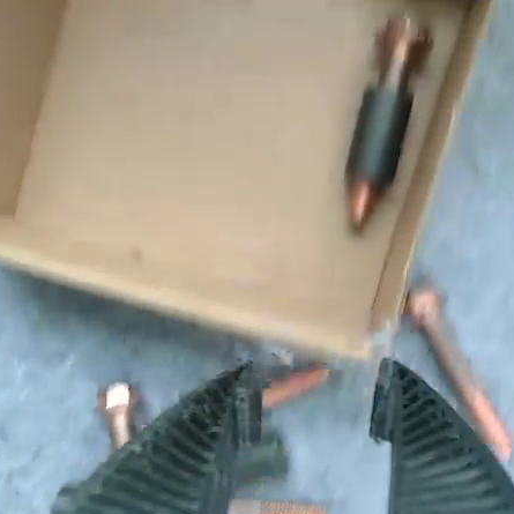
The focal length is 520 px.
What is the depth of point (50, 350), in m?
0.215
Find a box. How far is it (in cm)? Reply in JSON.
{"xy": [142, 153], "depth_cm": 20.2}
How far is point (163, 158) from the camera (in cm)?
20.2
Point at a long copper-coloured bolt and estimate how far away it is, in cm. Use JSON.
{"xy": [424, 300], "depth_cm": 18.3}
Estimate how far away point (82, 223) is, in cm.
20.6
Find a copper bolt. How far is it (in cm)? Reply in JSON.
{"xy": [119, 399], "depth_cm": 20.1}
